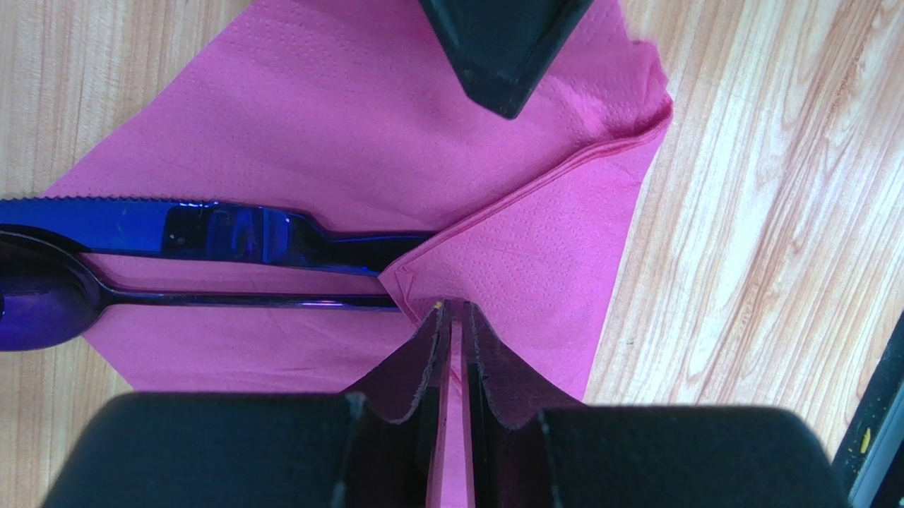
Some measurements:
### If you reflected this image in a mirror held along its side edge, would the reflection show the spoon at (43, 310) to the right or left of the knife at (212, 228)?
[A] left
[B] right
[B]

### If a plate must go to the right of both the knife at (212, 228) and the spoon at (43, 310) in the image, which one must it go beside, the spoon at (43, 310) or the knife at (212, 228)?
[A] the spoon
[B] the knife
[B]

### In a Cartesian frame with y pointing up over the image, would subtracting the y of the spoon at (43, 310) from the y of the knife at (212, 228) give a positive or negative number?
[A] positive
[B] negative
[A]

